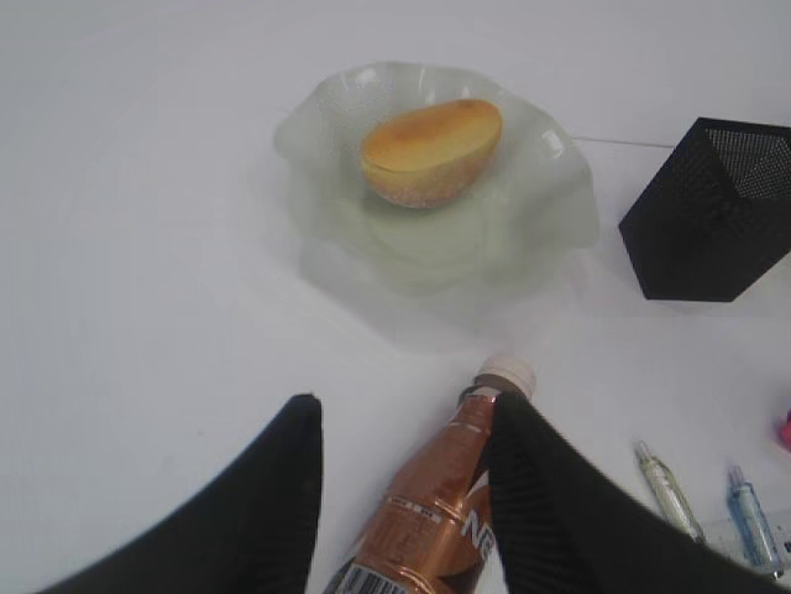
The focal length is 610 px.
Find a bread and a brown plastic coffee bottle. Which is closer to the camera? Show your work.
Bread: pixel (424, 155), depth ~ 39.7 cm
Brown plastic coffee bottle: pixel (427, 543), depth ~ 25.7 cm
Compare the depths: 25.7 < 39.7
Closer to the camera: brown plastic coffee bottle
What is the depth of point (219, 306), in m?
0.373
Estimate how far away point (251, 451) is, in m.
0.095
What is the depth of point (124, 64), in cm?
48.7
